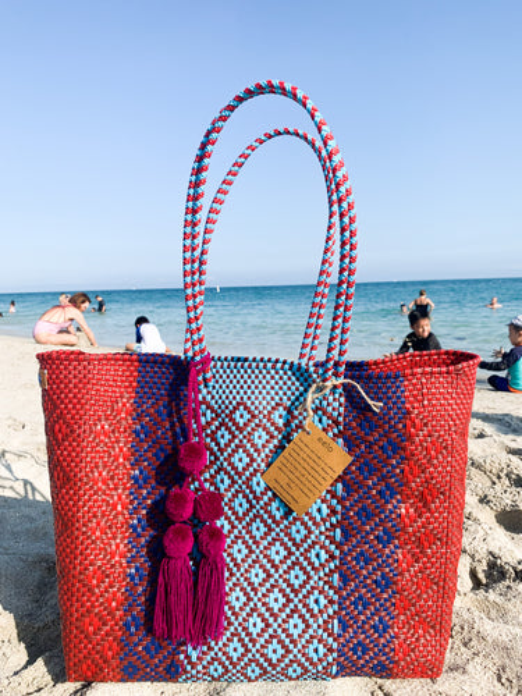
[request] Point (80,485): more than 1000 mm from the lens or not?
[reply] nope
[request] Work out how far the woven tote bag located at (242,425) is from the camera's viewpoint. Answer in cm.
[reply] I'd estimate 68.0 cm.
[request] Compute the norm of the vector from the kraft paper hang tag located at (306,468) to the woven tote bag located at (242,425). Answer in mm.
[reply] Looks like 73 mm.
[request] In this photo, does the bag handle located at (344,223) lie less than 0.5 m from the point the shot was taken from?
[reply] nope
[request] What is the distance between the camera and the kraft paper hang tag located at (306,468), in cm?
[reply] It's 66.7 cm away.
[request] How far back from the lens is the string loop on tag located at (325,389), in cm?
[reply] 66.3 cm or so.
